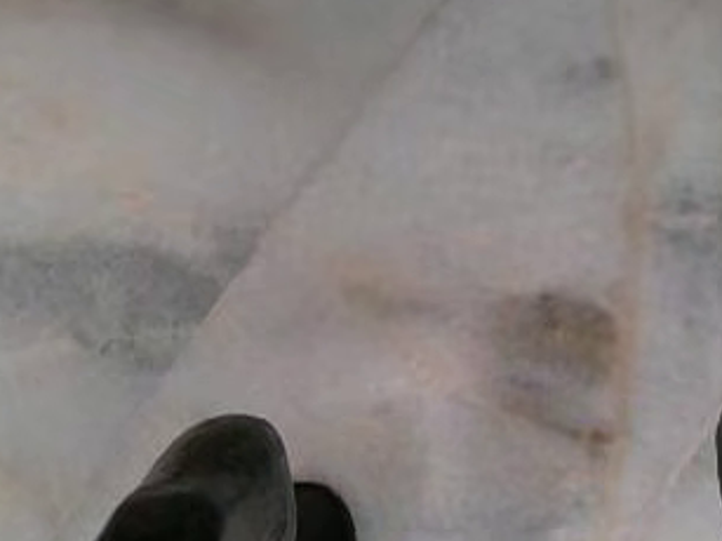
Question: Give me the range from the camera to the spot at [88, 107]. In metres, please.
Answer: 0.677 metres.

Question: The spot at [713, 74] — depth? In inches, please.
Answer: 26.1 inches, roughly.

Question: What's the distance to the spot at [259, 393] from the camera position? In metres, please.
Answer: Around 0.637 metres.

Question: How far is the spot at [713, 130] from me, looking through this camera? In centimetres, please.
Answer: Somewhere near 65.5 centimetres.

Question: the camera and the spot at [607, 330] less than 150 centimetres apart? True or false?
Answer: true

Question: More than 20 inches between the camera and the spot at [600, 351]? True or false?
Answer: true

